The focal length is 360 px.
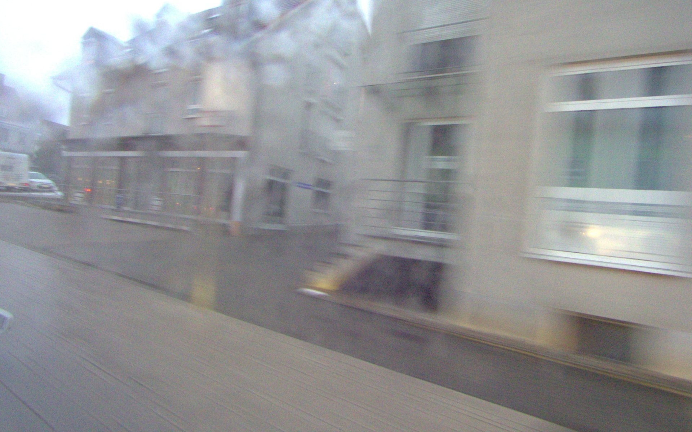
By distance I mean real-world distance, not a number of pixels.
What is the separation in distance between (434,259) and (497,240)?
1055 mm

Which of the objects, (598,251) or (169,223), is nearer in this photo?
(598,251)

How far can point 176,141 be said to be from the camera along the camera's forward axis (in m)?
13.3

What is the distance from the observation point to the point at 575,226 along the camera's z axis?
4.59 meters

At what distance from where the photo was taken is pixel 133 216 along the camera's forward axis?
1418cm

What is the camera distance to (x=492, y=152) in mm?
5005

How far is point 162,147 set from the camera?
51.0 feet

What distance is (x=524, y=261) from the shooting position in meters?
4.79

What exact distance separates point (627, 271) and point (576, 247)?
1.89 feet

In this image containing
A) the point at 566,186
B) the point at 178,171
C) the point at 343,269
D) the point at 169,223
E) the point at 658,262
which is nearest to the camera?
the point at 658,262

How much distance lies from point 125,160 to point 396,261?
15.5 m

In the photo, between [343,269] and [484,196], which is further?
[343,269]

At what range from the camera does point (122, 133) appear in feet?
56.6

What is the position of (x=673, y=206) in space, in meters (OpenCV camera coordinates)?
(3.79, -0.22, 4.13)

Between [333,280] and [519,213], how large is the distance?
3.41 m

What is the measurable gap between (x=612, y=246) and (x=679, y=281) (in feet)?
2.33

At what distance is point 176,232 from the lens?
42.4ft

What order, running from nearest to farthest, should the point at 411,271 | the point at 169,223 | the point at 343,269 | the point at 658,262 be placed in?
1. the point at 658,262
2. the point at 343,269
3. the point at 411,271
4. the point at 169,223

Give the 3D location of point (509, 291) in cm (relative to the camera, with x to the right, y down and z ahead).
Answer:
(222, 86, 487)

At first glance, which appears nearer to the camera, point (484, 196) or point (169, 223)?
point (484, 196)

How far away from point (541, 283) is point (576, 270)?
0.43 meters

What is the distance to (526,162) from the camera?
4.80 metres

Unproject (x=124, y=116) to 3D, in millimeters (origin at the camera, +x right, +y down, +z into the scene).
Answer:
(-10836, -5121, 17244)
